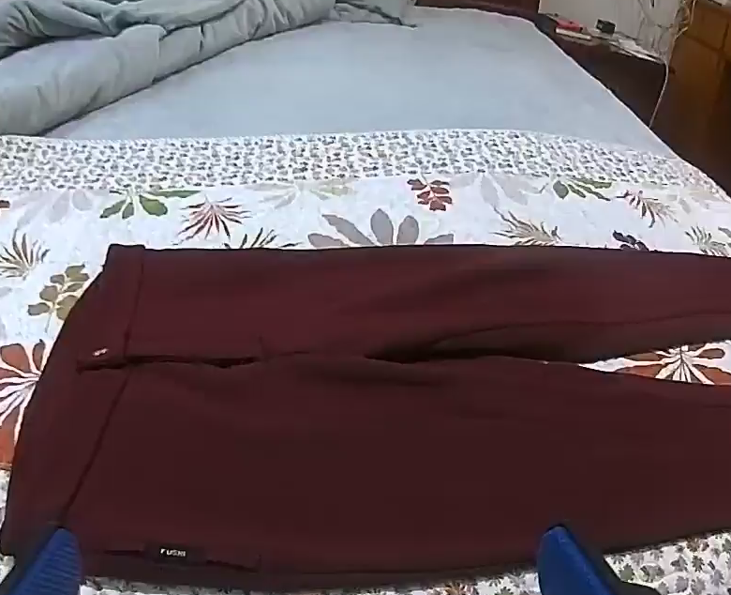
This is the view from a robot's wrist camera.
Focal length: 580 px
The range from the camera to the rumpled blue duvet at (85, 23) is 1013 mm.
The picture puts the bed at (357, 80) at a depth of 1100 mm.
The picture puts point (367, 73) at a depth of 1129 mm.
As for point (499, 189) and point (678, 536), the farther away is point (499, 189).
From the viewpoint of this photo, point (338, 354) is 455 mm away.
